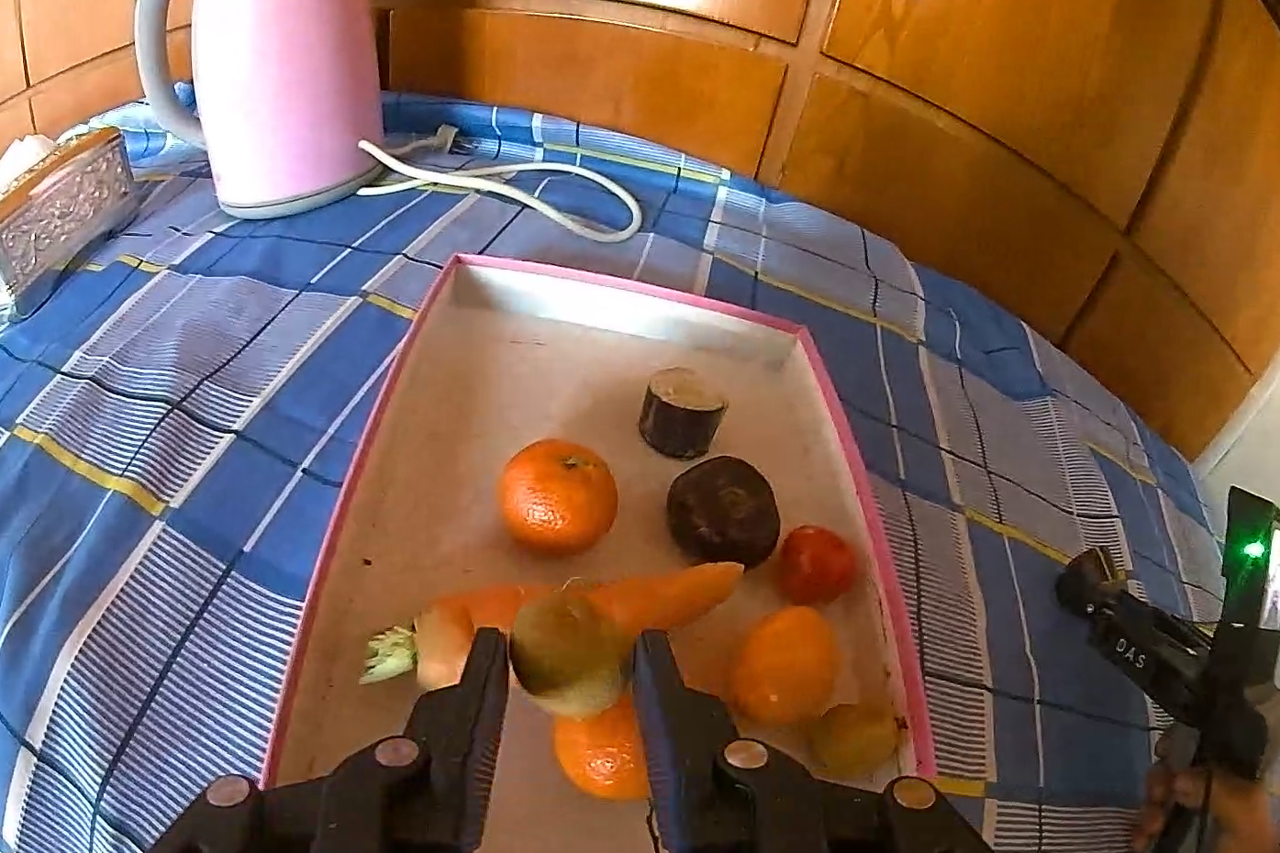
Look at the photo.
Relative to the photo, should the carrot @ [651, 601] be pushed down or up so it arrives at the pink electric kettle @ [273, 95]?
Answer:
Up
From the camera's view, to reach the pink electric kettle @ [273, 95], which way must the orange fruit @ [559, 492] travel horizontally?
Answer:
Left
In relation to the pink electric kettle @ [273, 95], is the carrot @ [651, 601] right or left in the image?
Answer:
Right
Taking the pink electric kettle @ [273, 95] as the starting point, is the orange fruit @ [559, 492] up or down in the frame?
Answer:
Down
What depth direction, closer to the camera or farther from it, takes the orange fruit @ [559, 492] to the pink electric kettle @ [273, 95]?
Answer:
Farther
